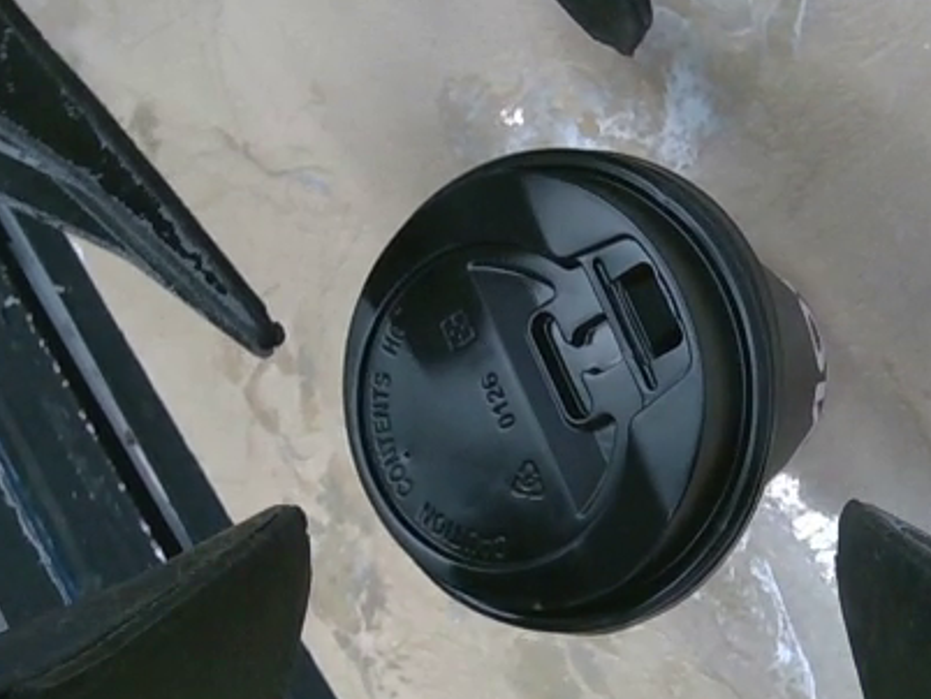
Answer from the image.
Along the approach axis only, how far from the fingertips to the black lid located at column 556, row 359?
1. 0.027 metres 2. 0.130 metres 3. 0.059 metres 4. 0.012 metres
1. 0.027 metres
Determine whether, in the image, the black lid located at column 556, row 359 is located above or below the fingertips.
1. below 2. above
2. above
